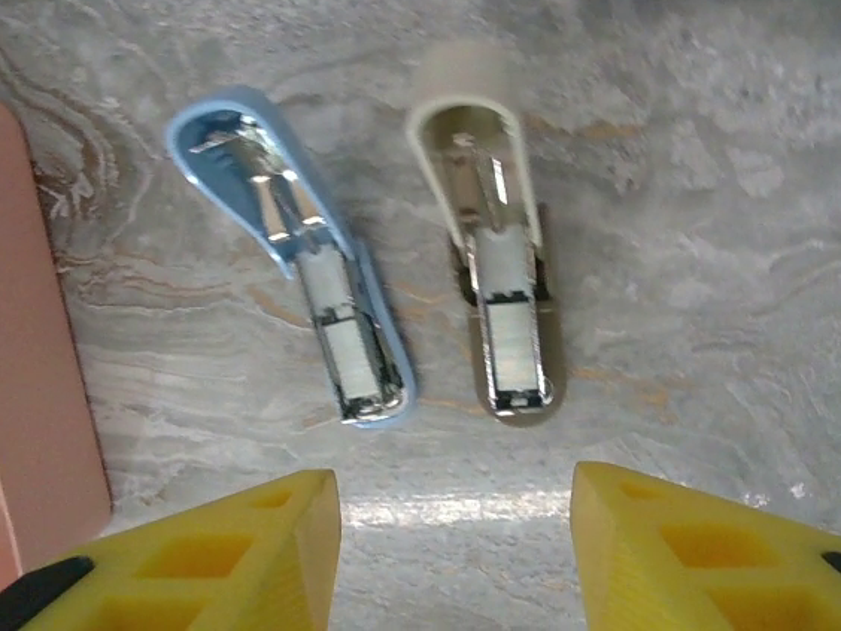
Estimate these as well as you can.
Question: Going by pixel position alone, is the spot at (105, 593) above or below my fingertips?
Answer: below

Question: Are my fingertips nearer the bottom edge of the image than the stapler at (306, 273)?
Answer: yes

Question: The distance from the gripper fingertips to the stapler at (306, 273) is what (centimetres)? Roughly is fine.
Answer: 10 cm

